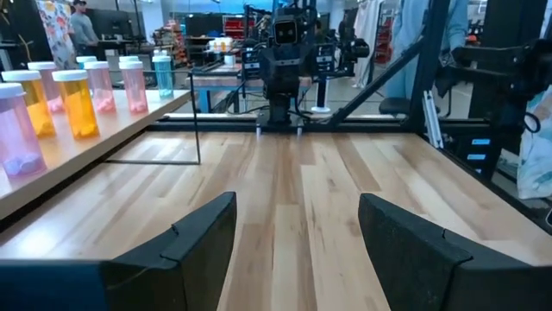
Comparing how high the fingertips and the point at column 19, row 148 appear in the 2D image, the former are lower.
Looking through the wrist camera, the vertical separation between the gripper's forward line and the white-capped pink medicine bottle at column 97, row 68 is 4.2 centimeters up.
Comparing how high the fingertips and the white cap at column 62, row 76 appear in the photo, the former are lower.
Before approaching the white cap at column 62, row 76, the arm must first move 20.4 centimeters to the left and 3.9 centimeters up.
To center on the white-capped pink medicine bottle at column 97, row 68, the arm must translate left.
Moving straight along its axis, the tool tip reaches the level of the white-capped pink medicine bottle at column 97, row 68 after 26.3 centimeters.
